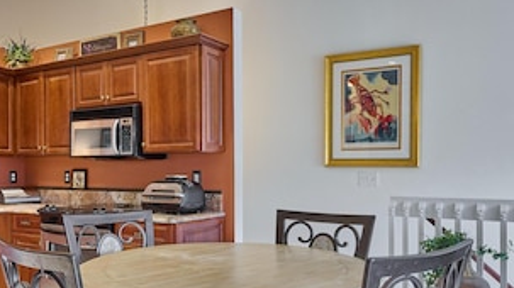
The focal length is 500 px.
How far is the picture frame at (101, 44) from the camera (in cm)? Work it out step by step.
Endpoints: (80, 49), (118, 41)
True span ≈ 38.1 cm
Span in the image = √((118 − 80)² + (49 − 41)²) = 39 px
Depth = focal length × true span / span in the image = 500 × 38.1 / 39 = 488.5 cm
